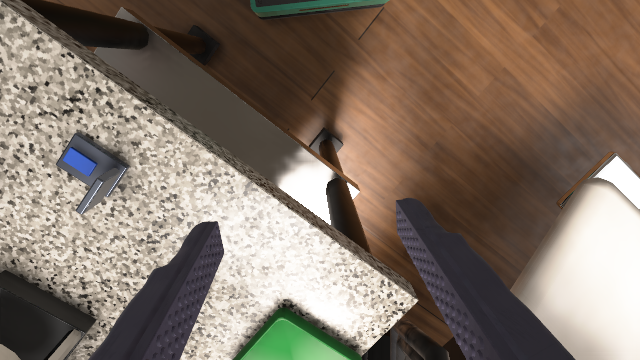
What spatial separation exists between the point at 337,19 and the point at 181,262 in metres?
1.22

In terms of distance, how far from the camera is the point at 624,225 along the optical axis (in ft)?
3.22

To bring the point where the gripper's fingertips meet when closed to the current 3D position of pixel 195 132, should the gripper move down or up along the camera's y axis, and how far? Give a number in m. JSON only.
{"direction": "up", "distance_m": 0.076}

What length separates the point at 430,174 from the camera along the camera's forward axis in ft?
4.56

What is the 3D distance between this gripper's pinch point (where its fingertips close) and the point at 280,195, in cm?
26.8

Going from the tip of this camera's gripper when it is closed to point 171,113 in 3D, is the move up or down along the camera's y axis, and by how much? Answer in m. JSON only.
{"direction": "up", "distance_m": 0.097}

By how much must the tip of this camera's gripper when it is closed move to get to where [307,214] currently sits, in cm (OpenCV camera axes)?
(-1.0, 2.1, 27.6)

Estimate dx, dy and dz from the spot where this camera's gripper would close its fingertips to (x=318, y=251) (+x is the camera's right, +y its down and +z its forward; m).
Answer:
(0.003, 0.066, 0.272)

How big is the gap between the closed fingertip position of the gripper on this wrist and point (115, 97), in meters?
0.31

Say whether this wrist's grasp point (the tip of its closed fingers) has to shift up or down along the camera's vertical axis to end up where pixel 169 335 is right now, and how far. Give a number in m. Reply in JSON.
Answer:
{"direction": "down", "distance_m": 0.022}

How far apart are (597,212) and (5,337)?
4.070 ft

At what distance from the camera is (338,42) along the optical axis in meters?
1.23

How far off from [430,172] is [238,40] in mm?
846

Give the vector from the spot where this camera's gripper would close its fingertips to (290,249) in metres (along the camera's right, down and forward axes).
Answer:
(-0.031, 0.063, 0.269)

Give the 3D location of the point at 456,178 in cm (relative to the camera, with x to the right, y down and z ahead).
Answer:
(53.1, -0.6, 139.9)

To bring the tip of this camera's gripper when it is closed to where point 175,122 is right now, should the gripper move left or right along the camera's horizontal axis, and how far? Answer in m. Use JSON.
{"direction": "left", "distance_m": 0.153}

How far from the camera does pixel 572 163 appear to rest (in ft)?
4.59

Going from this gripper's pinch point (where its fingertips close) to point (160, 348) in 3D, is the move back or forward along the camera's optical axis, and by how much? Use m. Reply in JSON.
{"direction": "back", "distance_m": 0.070}

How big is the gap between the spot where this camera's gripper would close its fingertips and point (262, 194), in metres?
0.25

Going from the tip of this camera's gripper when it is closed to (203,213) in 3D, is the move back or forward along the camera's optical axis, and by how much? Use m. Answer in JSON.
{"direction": "forward", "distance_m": 0.251}
